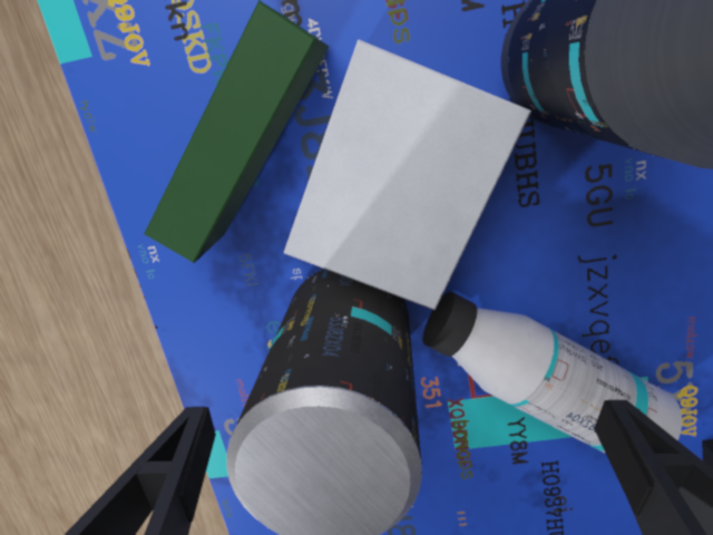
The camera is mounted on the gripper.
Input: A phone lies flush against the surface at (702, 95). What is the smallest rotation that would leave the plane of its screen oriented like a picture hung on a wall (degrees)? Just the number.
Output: 27
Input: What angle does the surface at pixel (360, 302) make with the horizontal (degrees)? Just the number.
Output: 90
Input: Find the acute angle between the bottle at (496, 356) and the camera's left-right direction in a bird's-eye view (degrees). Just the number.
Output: 28
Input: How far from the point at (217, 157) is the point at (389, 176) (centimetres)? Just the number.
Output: 7
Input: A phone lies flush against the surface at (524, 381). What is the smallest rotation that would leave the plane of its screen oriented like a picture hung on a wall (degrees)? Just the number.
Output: 89
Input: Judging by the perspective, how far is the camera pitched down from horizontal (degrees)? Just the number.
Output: 70
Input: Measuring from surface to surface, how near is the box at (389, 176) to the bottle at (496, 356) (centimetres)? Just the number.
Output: 1
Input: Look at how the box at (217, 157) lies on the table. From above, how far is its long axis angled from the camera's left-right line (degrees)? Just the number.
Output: 58
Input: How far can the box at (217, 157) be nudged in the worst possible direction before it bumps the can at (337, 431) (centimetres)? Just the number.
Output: 5
